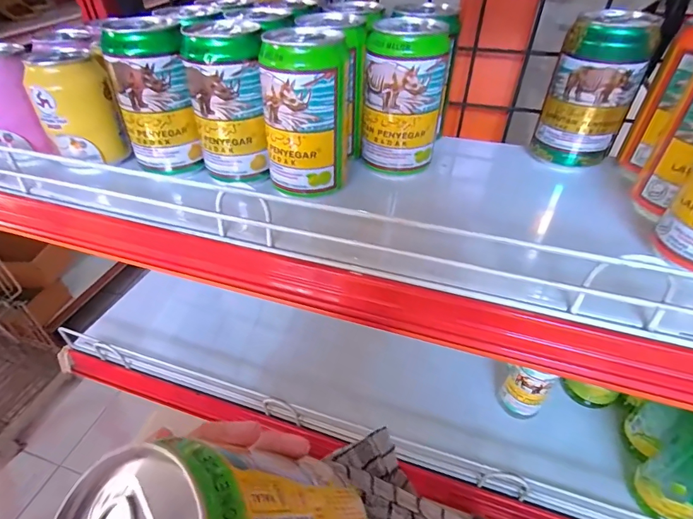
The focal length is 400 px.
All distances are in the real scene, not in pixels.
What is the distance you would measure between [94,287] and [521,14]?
1.403 metres

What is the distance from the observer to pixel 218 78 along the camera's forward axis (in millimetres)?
297

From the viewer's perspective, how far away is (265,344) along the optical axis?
545 mm

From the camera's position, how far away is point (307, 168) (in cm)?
31.5

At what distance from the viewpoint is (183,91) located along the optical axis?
12.94 inches

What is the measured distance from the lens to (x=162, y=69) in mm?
310

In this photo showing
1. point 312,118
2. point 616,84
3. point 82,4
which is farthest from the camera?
point 82,4

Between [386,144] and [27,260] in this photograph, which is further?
[27,260]

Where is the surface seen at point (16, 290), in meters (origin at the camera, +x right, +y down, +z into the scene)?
(-0.890, 0.085, 1.043)

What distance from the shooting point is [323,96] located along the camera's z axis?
287 mm

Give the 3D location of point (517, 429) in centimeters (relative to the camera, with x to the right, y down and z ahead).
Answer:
(19.3, 19.5, 45.3)

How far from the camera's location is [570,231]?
416mm

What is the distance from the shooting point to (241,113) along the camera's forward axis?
31.5cm

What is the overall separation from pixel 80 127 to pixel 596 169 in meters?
0.472

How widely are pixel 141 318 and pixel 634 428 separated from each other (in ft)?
2.094

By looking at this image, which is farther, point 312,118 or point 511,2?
point 511,2

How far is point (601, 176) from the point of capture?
0.395 metres

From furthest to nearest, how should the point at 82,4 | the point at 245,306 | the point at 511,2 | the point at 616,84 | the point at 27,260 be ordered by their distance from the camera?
the point at 27,260
the point at 245,306
the point at 82,4
the point at 511,2
the point at 616,84

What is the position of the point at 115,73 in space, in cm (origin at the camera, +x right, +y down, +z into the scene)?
(-17.8, -14.2, 31.2)

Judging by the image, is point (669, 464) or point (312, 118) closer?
point (312, 118)

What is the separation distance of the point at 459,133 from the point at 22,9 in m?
1.565

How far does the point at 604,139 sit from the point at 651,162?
53 mm
